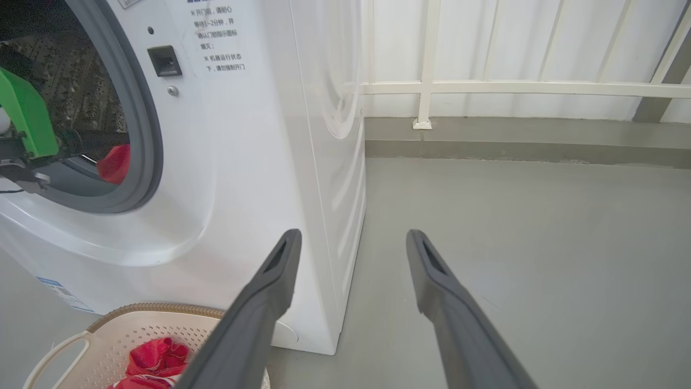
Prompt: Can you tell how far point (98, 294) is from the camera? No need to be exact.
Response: About 475 millimetres.

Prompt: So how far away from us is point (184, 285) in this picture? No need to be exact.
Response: That's 384 millimetres.

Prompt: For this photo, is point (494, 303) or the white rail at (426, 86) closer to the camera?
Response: The nearer one is point (494, 303).

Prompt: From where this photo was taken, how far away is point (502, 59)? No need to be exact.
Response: 993 millimetres.

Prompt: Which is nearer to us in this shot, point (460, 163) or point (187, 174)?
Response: Point (187, 174) is closest.

